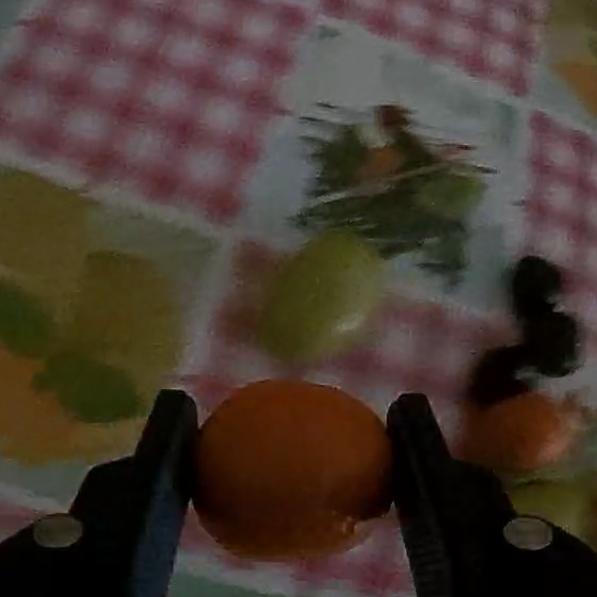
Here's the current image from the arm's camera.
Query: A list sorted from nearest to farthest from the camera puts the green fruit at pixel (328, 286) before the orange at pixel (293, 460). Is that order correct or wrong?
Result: Wrong.
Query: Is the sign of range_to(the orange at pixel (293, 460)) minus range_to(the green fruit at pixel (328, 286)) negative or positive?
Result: Negative.
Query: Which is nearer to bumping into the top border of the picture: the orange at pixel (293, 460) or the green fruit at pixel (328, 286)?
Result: The green fruit.
